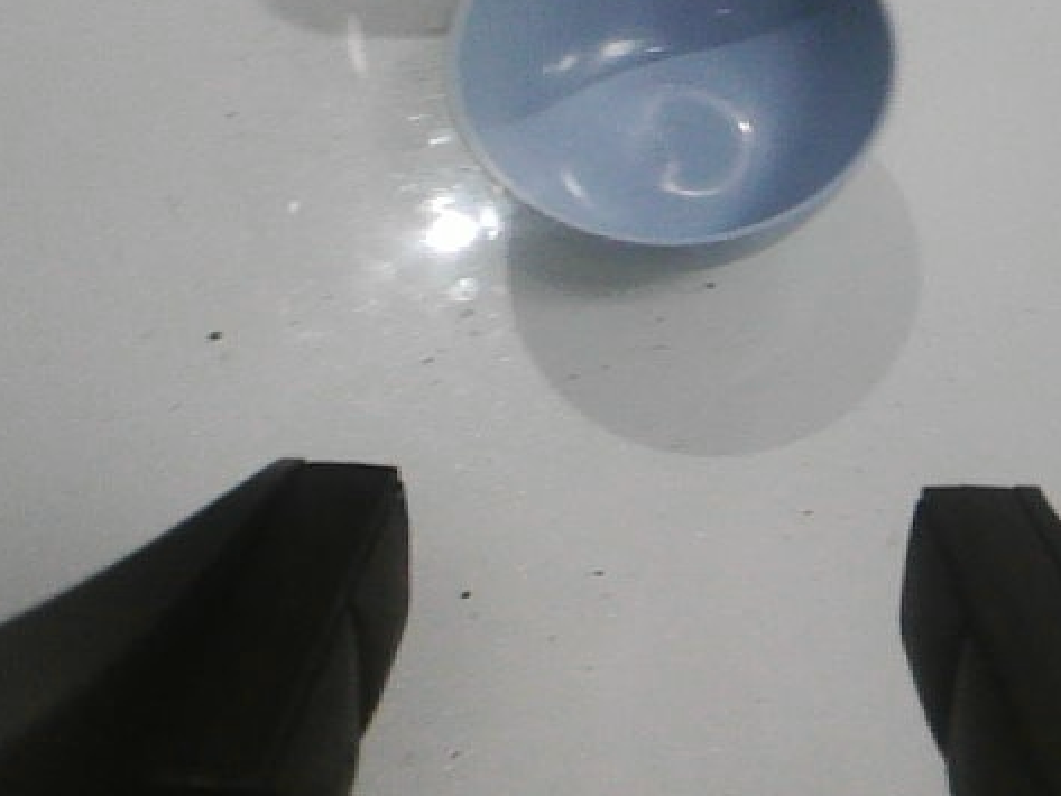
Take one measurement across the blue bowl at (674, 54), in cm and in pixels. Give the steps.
True size ≈ 13.1 cm
Edge pixels: (451, 65), (891, 65)
Apparent size = 891 - 451 = 440 px
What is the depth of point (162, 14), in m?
0.405
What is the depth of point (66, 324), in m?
0.350
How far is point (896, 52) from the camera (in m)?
0.328
